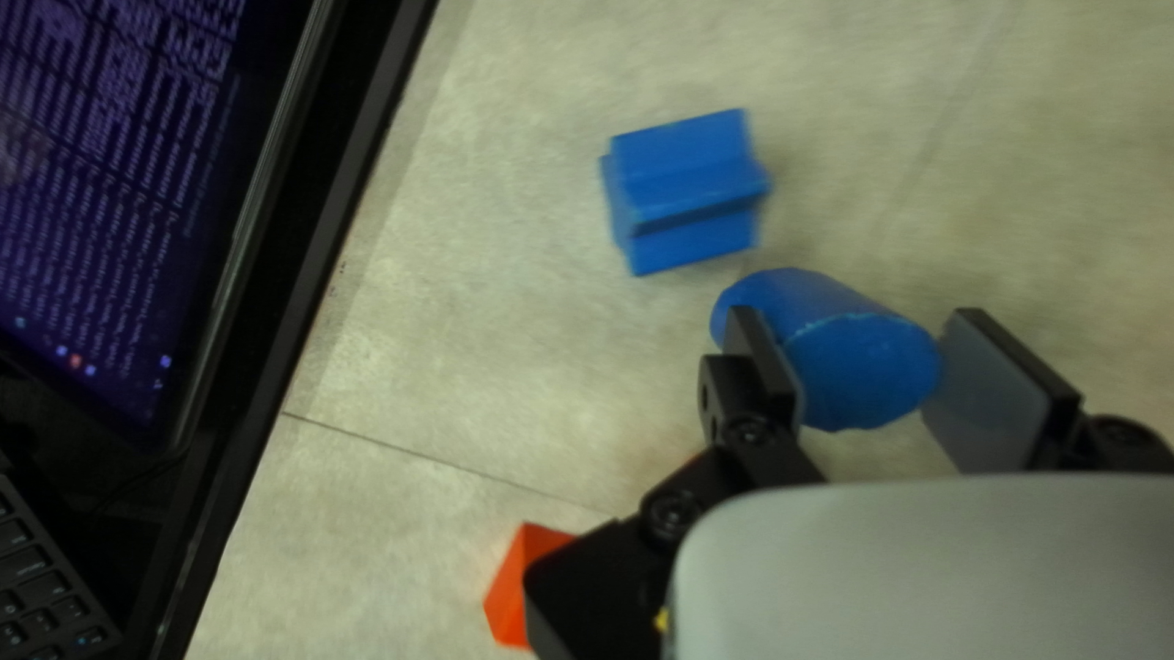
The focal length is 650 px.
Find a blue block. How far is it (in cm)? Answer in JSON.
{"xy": [686, 182], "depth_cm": 18.7}
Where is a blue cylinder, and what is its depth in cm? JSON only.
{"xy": [862, 354], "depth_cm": 15.1}
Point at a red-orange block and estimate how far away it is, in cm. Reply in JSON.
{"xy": [535, 539], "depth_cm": 24.6}
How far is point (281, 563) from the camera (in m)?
0.237
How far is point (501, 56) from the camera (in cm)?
19.5
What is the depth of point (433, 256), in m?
0.211
